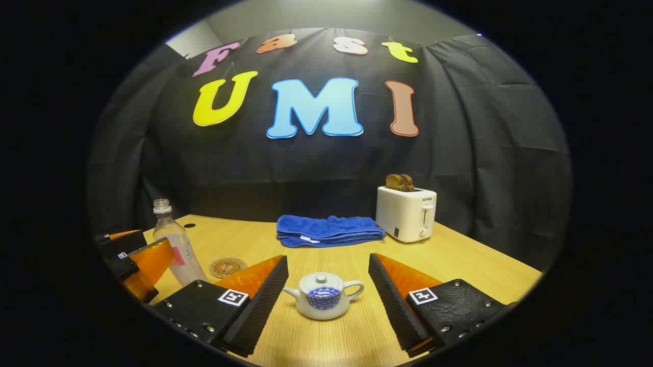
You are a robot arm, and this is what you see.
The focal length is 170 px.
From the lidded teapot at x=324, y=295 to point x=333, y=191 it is 49.9 centimetres.
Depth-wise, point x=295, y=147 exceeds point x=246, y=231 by 8.3 centimetres.
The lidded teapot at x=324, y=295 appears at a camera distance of 15.4 centimetres.
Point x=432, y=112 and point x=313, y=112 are 60.9 centimetres apart.
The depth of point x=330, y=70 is 58.3 centimetres.
